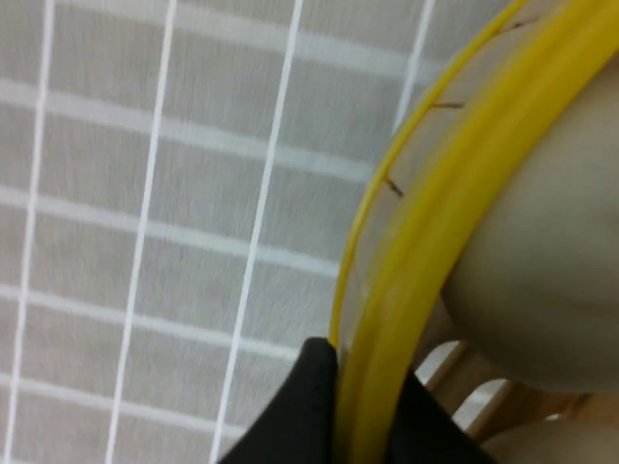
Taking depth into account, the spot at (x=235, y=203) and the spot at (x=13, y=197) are 0.089 m apart.
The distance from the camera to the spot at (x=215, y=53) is 0.219 m.
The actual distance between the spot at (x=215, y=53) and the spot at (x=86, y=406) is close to 0.158 m.
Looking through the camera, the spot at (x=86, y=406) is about 0.255 m away.
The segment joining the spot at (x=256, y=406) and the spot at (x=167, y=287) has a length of 0.063 m.
